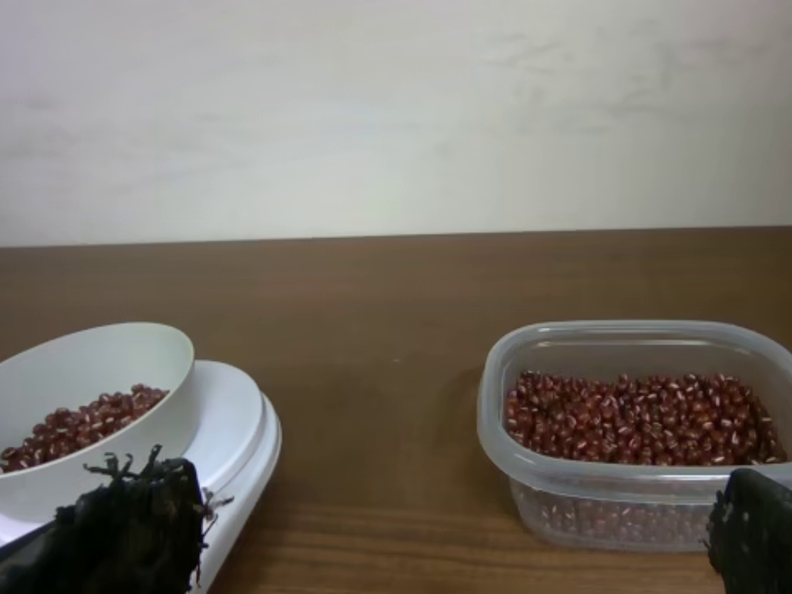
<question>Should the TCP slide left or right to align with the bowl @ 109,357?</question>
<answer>Left</answer>
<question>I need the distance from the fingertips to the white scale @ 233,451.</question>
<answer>24.3 centimeters</answer>
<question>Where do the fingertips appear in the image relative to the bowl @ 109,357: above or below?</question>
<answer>Below</answer>
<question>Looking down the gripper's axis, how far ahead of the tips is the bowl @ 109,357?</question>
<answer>20.7 centimeters</answer>
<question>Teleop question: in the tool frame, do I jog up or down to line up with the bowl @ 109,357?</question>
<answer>Down</answer>
